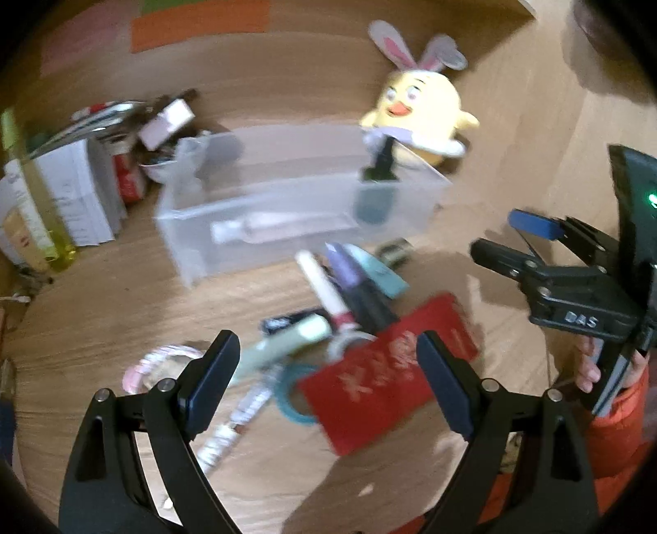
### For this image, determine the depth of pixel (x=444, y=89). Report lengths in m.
0.290

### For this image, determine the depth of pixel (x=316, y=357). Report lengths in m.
0.171

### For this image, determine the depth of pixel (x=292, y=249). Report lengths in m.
0.220

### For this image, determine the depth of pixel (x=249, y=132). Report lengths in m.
0.260

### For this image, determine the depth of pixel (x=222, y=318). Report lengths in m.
0.182

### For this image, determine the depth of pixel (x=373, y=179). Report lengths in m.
0.245

